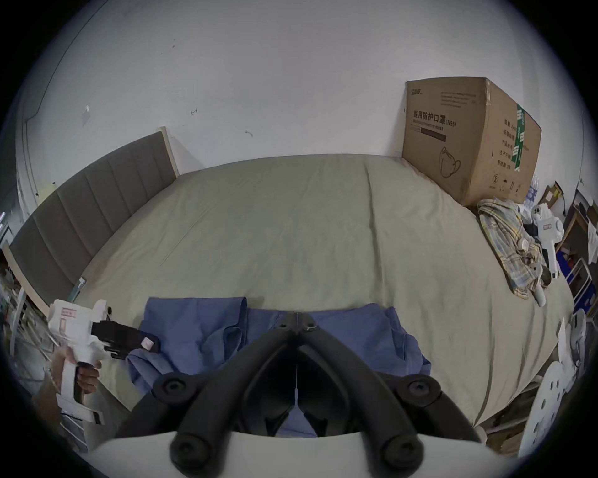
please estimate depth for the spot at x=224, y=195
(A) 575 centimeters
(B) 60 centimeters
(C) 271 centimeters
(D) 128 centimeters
(B) 60 centimeters
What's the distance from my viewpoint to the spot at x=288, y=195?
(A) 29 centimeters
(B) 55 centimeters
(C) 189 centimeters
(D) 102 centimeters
(B) 55 centimeters
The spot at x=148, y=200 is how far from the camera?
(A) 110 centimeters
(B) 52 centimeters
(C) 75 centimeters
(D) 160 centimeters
(C) 75 centimeters
